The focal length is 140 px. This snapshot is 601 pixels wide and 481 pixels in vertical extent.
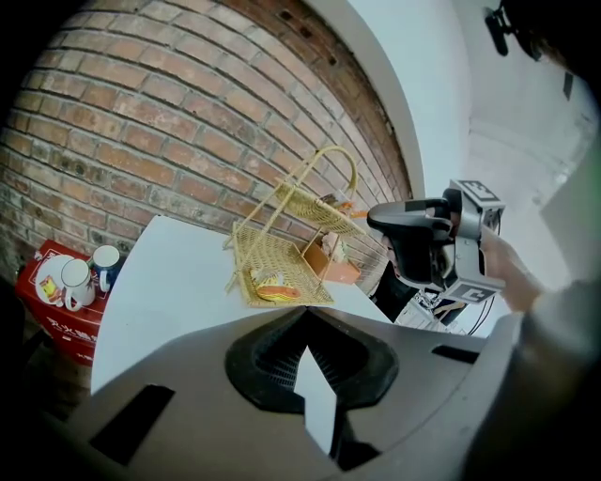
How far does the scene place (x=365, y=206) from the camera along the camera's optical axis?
0.68m

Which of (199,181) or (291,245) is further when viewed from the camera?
(291,245)

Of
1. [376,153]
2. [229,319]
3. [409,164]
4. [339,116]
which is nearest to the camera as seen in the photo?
[229,319]

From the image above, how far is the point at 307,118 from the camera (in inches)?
13.02

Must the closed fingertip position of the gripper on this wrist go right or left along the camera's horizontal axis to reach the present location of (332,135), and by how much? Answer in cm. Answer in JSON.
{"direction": "right", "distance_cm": 8.8}

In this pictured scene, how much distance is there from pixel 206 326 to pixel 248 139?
1.291ft

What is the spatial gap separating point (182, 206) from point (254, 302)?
1.024ft

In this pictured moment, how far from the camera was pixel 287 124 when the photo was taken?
0.32 meters

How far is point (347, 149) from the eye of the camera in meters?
0.45

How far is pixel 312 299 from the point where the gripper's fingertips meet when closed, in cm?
23.8

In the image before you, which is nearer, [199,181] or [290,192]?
[290,192]

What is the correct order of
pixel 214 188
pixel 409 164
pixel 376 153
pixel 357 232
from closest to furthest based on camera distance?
pixel 357 232 < pixel 214 188 < pixel 376 153 < pixel 409 164

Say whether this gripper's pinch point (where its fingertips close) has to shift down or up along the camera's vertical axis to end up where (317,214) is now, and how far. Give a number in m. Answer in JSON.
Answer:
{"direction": "up", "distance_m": 0.089}

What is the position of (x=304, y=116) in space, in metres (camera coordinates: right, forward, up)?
(0.004, 0.323, 0.342)

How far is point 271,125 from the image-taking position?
11.87 inches

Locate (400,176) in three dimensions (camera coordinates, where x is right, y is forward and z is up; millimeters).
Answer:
(576, 703, 368)

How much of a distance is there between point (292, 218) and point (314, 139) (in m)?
0.27

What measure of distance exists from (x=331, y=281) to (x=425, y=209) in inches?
18.20

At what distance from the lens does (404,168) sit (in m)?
0.69

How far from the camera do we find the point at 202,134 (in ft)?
0.78

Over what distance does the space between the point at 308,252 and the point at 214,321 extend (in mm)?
452

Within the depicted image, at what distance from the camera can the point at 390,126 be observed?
47.1 centimetres

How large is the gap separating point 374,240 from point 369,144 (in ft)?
2.12

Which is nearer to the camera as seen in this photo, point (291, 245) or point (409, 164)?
point (291, 245)

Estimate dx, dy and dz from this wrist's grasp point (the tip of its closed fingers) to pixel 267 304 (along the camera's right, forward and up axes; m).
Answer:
(-0.061, 0.086, -0.046)

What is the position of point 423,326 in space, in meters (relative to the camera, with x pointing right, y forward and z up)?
(1.374, 1.161, -1.005)

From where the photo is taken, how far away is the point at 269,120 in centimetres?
29.3
